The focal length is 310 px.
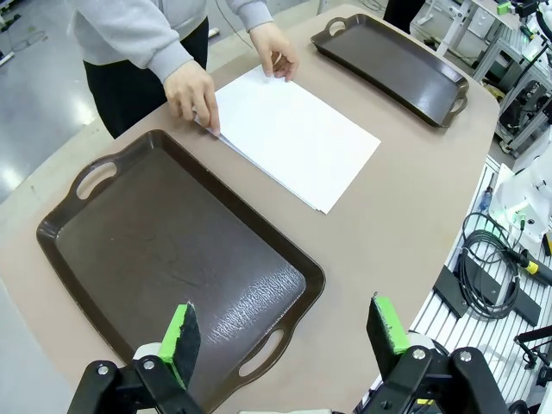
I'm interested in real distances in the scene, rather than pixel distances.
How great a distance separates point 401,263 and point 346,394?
0.23 metres

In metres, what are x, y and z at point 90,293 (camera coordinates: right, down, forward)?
(-0.275, 0.122, 0.398)

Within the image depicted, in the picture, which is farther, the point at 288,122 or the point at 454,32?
the point at 454,32

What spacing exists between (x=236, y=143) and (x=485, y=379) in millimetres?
521

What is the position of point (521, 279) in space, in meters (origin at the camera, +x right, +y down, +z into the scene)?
(0.670, 0.186, 0.649)

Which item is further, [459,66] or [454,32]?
[459,66]

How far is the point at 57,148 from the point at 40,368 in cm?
118.4

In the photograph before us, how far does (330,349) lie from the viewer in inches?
16.36

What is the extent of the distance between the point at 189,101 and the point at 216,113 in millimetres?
51

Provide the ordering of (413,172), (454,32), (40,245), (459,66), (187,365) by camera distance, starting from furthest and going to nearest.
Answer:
(459,66) → (454,32) → (413,172) → (40,245) → (187,365)

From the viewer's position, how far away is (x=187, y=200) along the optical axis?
0.48m

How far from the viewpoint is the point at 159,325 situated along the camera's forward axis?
39.5cm

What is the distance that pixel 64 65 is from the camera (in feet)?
5.72

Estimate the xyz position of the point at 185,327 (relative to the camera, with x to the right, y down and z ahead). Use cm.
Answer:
(-3.6, 4.7, 11.7)

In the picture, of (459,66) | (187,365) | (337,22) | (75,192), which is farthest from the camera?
(459,66)

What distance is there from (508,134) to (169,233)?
2346 millimetres

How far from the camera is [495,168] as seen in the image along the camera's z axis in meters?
0.79

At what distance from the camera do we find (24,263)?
39.9 centimetres

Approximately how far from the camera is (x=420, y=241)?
50.9 centimetres

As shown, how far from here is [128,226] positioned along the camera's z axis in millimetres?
449

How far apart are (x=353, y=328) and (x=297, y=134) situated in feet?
1.15

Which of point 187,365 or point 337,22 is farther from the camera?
point 337,22

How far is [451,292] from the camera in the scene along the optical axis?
610 mm
